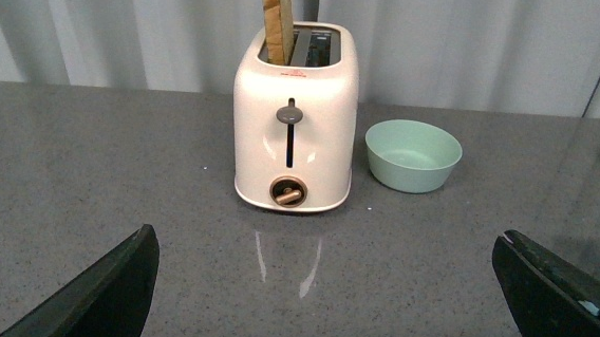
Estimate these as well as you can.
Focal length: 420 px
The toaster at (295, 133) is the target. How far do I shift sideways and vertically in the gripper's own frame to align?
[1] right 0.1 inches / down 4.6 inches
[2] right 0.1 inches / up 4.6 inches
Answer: 1
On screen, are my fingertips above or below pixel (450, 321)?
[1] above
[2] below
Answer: 1
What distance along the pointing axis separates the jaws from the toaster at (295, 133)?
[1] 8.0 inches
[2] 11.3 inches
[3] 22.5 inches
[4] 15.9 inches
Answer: 2
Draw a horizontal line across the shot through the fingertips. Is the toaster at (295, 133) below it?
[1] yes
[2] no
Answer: 2
